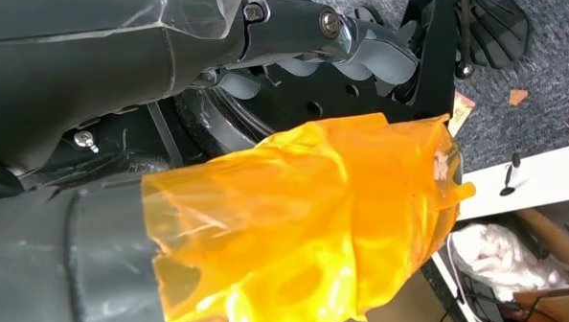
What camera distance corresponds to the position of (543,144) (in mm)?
632

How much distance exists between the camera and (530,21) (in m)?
0.58

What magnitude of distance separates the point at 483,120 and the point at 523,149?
0.08 m

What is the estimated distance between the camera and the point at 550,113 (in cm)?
60.8

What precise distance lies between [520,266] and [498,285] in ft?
0.17

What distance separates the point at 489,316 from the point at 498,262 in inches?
5.13

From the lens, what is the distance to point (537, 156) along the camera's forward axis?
63.3 cm

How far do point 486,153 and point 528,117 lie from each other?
0.09 metres

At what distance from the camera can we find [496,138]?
2.215 feet

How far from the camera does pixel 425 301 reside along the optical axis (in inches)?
33.89

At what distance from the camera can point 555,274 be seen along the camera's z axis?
631mm

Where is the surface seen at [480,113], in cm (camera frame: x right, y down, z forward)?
(32.5, -7.8, 67.7)

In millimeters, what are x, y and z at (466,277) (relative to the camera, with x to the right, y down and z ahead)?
(311, 199, 686)

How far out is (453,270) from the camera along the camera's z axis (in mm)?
692

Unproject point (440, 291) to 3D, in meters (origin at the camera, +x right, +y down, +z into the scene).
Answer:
(0.344, 0.289, 0.891)

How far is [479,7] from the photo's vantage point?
23.29 inches
